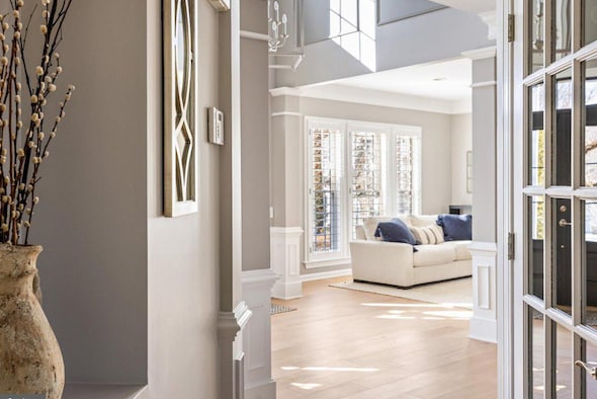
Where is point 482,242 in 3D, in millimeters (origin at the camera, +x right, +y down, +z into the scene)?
(1591, 372, 5059)

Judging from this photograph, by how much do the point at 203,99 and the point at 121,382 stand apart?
2.89 feet

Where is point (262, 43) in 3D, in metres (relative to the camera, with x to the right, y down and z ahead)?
(-0.20, -0.89, 3.32)

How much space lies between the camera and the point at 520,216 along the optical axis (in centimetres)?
202

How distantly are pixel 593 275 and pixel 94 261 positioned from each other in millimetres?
1179

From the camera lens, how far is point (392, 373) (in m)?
4.06

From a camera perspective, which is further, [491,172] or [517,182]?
[491,172]

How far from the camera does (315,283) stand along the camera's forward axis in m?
8.01

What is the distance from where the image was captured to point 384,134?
9.27m

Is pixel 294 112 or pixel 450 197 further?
pixel 450 197

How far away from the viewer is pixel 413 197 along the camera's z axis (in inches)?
385

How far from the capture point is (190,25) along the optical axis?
152 centimetres

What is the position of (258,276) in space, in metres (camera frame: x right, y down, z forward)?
(-0.22, 0.43, 3.25)

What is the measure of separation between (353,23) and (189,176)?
5.79 metres

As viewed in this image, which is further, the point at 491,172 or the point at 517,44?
the point at 491,172

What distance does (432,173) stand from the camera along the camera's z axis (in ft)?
33.2

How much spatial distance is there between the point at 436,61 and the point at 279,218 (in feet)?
8.73

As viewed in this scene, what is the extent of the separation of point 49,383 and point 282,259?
20.2ft

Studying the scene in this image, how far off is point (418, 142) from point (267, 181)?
6.98m

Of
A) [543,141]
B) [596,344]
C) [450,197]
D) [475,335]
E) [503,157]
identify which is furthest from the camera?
[450,197]

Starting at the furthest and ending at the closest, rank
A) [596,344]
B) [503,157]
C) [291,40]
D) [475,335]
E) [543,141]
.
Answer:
1. [291,40]
2. [475,335]
3. [503,157]
4. [543,141]
5. [596,344]

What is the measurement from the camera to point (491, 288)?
16.2ft

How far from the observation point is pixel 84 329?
121 cm
